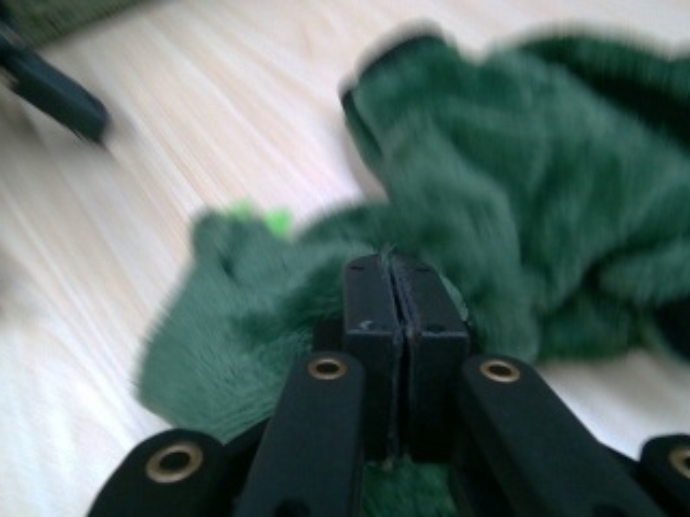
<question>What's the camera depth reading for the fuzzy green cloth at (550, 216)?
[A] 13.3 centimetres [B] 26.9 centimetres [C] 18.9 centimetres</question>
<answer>[A]</answer>
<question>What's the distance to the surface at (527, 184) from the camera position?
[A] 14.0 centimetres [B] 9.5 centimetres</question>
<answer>[A]</answer>
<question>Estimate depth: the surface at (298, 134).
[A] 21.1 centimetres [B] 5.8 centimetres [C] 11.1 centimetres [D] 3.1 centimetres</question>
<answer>[A]</answer>
